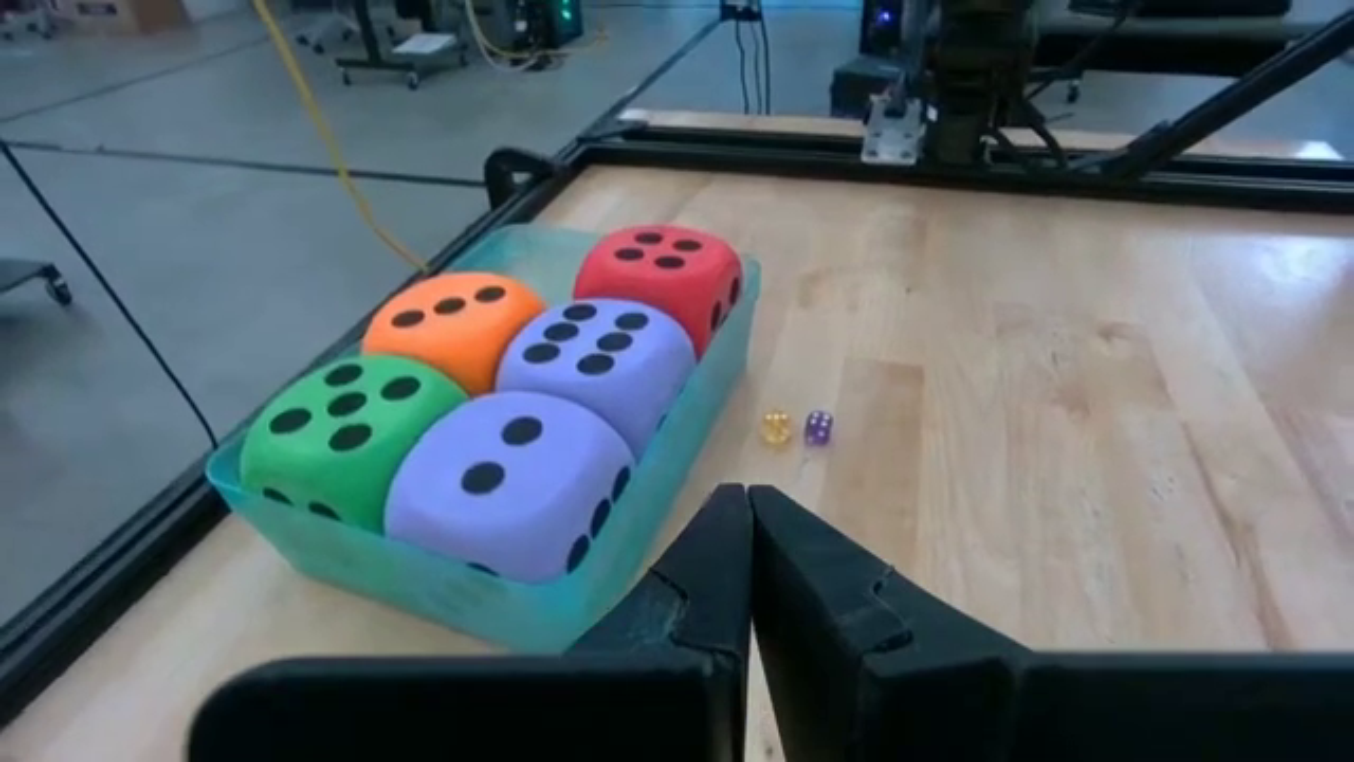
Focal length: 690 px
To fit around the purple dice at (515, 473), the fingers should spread 83 millimeters.
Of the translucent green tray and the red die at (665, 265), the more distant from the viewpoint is the red die.
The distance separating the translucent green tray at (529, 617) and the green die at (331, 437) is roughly 111 millimeters.
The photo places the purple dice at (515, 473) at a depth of 261 millimeters.
